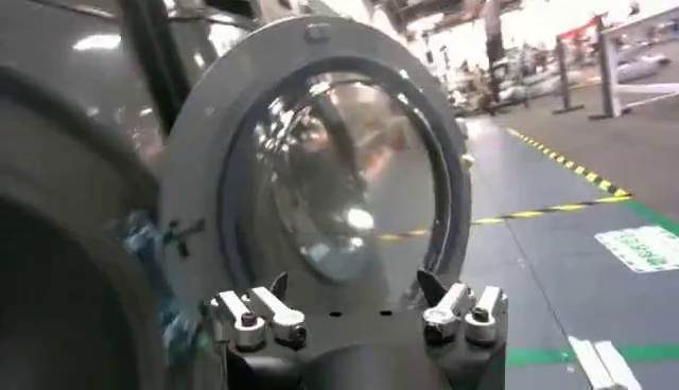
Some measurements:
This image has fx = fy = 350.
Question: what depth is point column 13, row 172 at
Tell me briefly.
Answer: Measured from the camera, point column 13, row 172 is 273 mm away.

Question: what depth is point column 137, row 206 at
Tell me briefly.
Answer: Measured from the camera, point column 137, row 206 is 367 mm away.

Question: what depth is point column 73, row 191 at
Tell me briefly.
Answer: Measured from the camera, point column 73, row 191 is 311 mm away.

